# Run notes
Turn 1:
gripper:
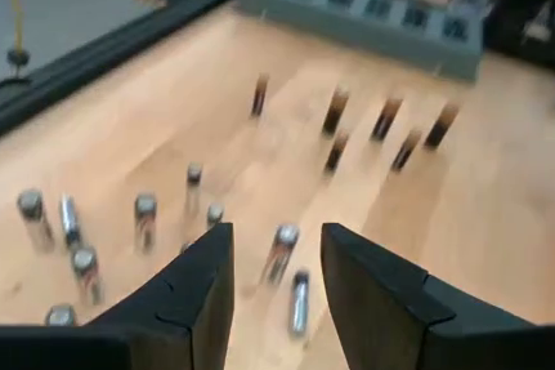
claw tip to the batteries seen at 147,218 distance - 7 in
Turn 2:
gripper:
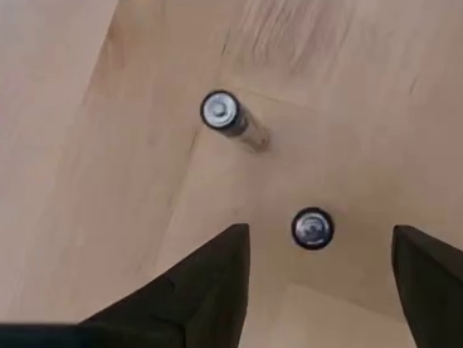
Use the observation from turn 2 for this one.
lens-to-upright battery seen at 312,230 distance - 4 in
